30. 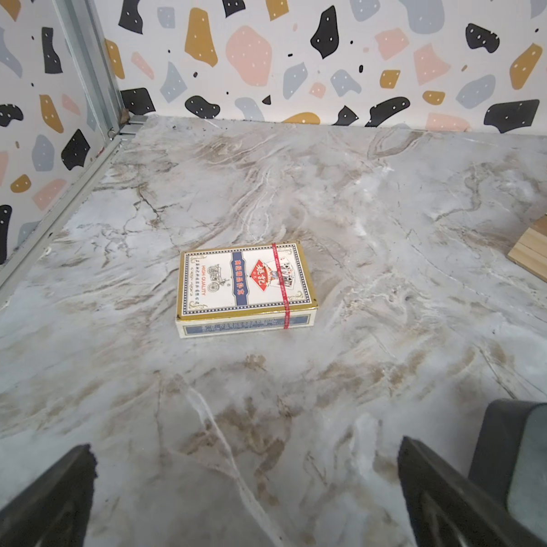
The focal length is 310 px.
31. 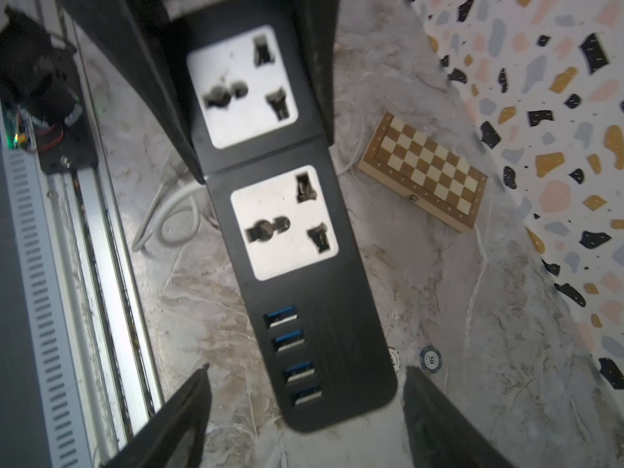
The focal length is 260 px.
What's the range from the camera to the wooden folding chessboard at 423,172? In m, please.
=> 0.495 metres
